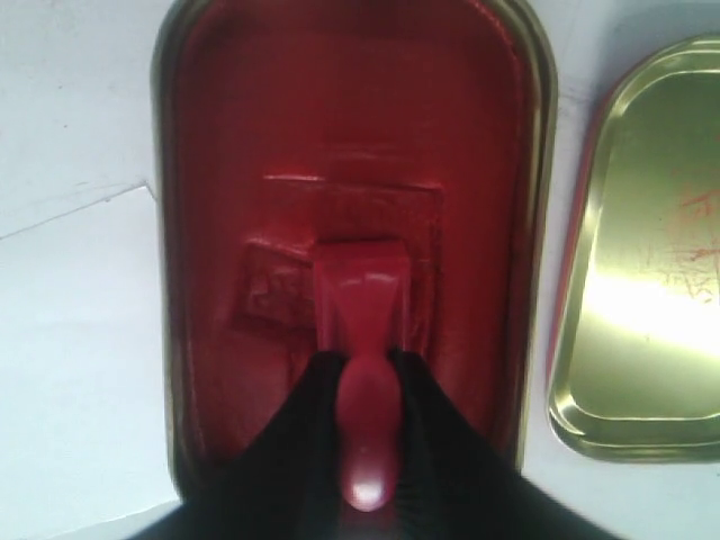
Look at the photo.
Between the surface at (447, 78) and the surface at (376, 435), what's the distance? roughly 0.088 m
Guess how far the surface at (447, 78) is from the lens. 0.138 m or so.
What's the depth of the surface at (348, 101) in this frame? Around 0.135 m.
How much farther off is the surface at (109, 227) than the surface at (275, 313)? It's 0.028 m farther away.
